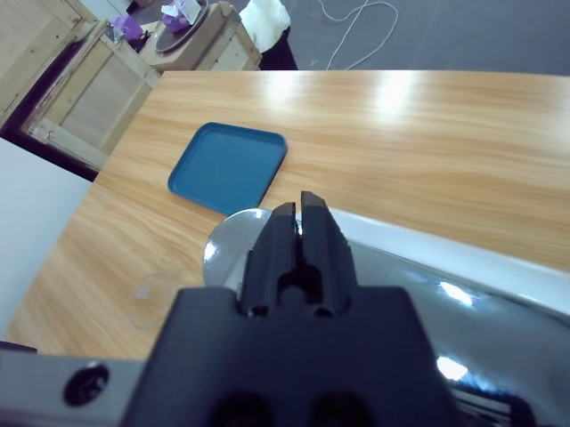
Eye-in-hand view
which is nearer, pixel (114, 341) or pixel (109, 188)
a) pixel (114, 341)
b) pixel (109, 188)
a) pixel (114, 341)

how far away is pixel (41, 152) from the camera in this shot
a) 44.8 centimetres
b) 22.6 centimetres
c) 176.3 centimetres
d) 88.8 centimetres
d) 88.8 centimetres

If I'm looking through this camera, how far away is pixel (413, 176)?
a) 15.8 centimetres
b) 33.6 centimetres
b) 33.6 centimetres

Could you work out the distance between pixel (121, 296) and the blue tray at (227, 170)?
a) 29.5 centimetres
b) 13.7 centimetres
a) 29.5 centimetres

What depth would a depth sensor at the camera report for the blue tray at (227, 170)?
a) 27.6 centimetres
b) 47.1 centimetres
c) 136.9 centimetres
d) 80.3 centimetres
b) 47.1 centimetres

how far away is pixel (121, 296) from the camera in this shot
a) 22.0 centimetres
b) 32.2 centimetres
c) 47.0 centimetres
c) 47.0 centimetres

